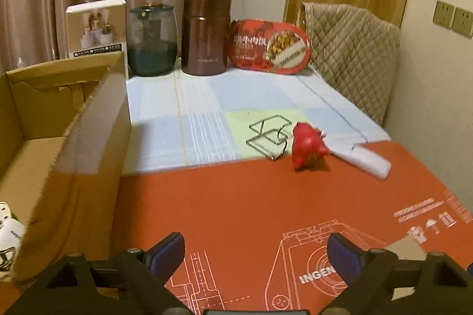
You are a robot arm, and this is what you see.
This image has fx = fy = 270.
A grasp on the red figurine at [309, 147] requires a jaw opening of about 5 centimeters.
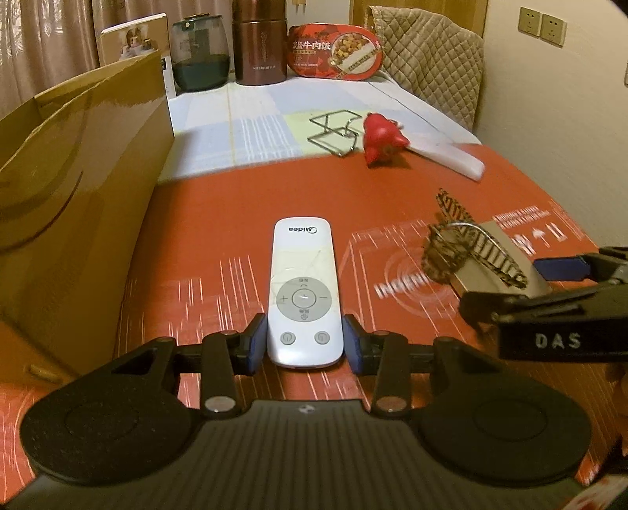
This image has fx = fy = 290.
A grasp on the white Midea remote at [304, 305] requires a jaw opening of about 4 centimeters.
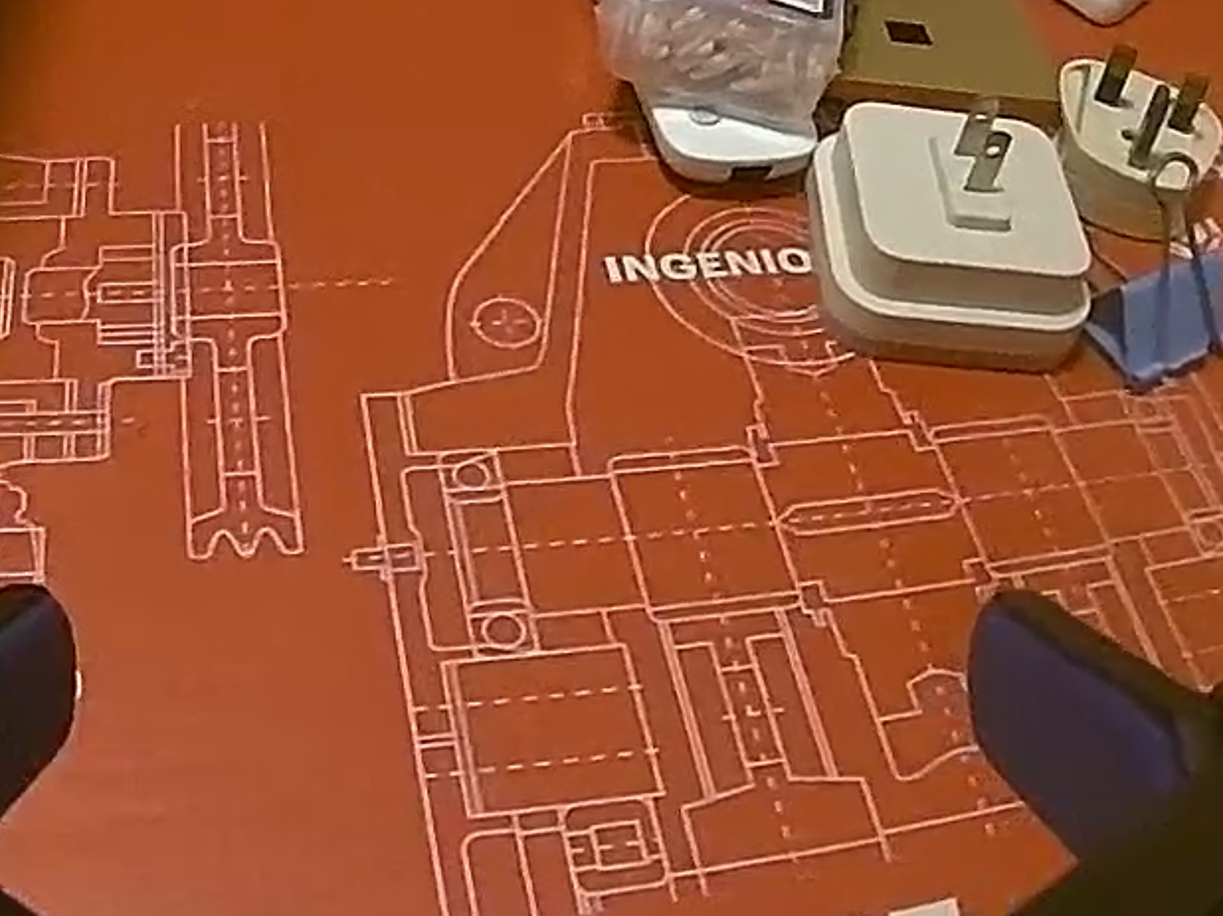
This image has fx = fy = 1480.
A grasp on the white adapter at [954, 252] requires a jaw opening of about 7 centimeters.
